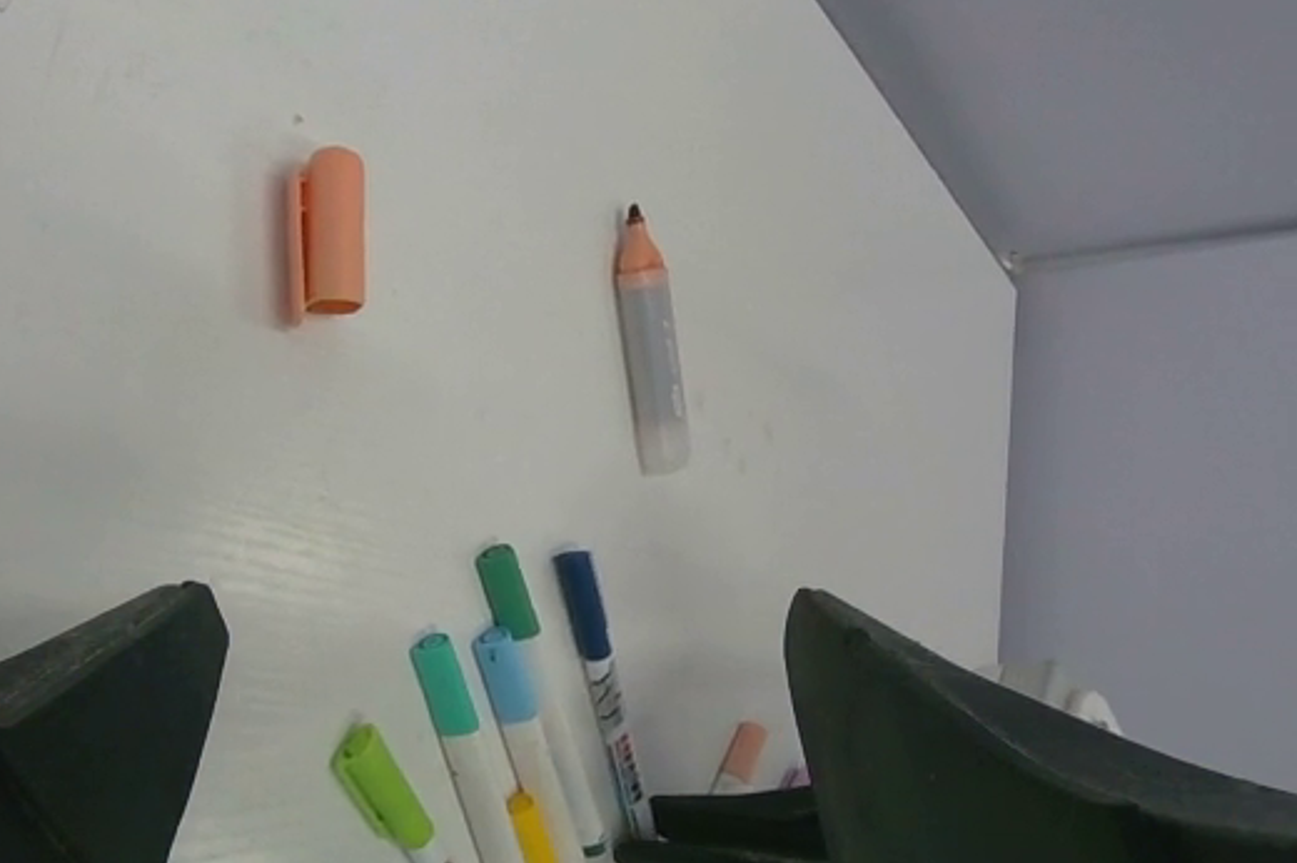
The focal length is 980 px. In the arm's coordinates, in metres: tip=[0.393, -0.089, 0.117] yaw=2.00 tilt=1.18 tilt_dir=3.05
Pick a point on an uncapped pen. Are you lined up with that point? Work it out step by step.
Uncapped pen: at (649, 340)
Going straight down, the gripper lands at: (129, 579)
Offset right in the image ≈ 0.200 m
Offset up in the image ≈ 0.086 m
Image right, in the arm's axes = (cos(yaw), sin(yaw)) = (cos(2.00), sin(2.00)) = (-0.416, 0.909)
Image up, in the arm's axes = (-sin(yaw), cos(yaw)) = (-0.909, -0.416)
Move = offset right × image right + offset up × image up = 0.200 × (-0.416, 0.909) + 0.086 × (-0.909, -0.416) = (-0.161, 0.146) m
Target = tip + move = (0.393, -0.089) + (-0.161, 0.146) = (0.232, 0.057) m
Length of the move = √((-0.161)² + 0.146²) = 0.217 m
Lined up (within 0.02 m)? 0.217 ≥ 0.02, so no
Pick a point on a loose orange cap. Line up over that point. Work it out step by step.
Loose orange cap: at (330, 233)
Going straight down, the gripper lands at: (129, 579)
Offset right in the image ≈ 0.040 m
Offset up in the image ≈ 0.086 m
Image right, in the arm's axes = (cos(yaw), sin(yaw)) = (cos(2.00), sin(2.00)) = (-0.416, 0.909)
Image up, in the arm's axes = (-sin(yaw), cos(yaw)) = (-0.909, -0.416)
Move = offset right × image right + offset up × image up = 0.040 × (-0.416, 0.909) + 0.086 × (-0.909, -0.416) = (-0.095, 0.001) m
Target = tip + move = (0.393, -0.089) + (-0.095, 0.001) = (0.298, -0.088) m
Length of the move = √((-0.095)² + 0.001²) = 0.095 m
Lined up already (within 0.02 m)? 0.095 ≥ 0.02, so no
